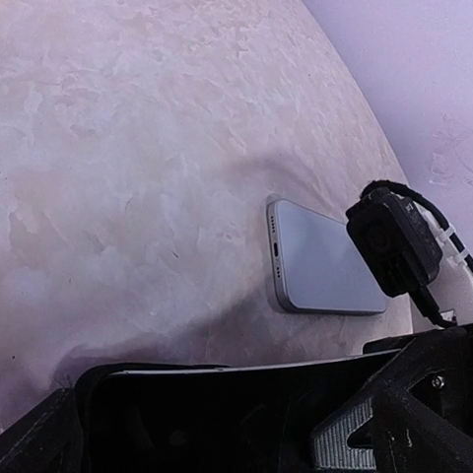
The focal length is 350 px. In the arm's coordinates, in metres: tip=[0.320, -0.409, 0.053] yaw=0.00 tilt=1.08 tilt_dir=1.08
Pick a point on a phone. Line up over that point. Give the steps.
Phone: at (230, 424)
Going straight down, the gripper lands at: (183, 406)
Offset right in the picture ≈ 0.016 m
Offset up in the picture ≈ -0.007 m
Picture right, in the arm's axes = (cos(yaw), sin(yaw)) = (cos(0.00), sin(0.00)) = (1.000, 0.000)
Picture up, in the arm's axes = (-sin(yaw), cos(yaw)) = (0.000, 1.000)
Move = offset right * picture right + offset up * picture up = 0.016 * (1.000, 0.000) + (-0.007) * (0.000, 1.000) = (0.016, -0.007) m
New position = tip + move = (0.320, -0.409) + (0.016, -0.007) = (0.336, -0.416) m
Distance to move = sqrt(0.016^2 + (-0.007)^2) = 0.017 m
Lined up to begin with (within 0.02 m)? 0.017 < 0.02, so yes
